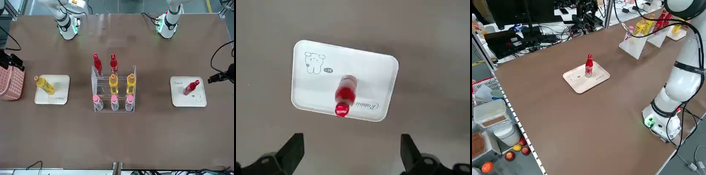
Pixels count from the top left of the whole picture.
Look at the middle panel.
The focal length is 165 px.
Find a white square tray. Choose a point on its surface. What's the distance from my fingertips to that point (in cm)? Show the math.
Where the fingertips would meet: pixel (353, 136), depth ≈ 15.6 cm
White square tray: pixel (306, 89), depth ≈ 51.9 cm
Forward = object depth - fingertip depth = 51.9 - 15.6 = 36.3 cm
Right of the fingertips ≈ -16.7 cm
Down from the fingertips ≈ -2.9 cm
Total distance = √(forward² + right² + down²) = √(36.3² + (-16.7)² + (-2.9)²) = 40.1 cm
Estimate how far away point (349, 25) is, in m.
0.46
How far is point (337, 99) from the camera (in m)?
0.37
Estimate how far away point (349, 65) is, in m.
0.49
